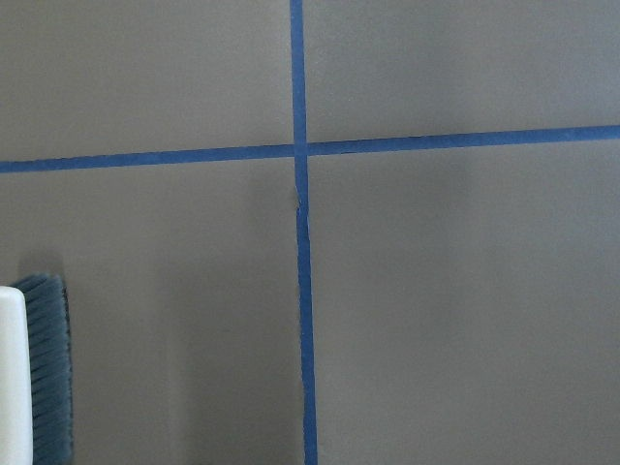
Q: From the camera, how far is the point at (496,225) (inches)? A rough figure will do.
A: Estimated at 13 inches.
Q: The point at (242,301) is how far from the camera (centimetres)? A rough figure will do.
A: Estimated at 35 centimetres.
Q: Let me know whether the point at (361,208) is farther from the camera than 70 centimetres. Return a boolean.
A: False
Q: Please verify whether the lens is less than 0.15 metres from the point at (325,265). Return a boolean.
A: False
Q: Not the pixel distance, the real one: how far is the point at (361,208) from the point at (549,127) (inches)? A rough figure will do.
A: Roughly 6 inches in a straight line.
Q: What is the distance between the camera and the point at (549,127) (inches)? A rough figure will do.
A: Looks like 13 inches.
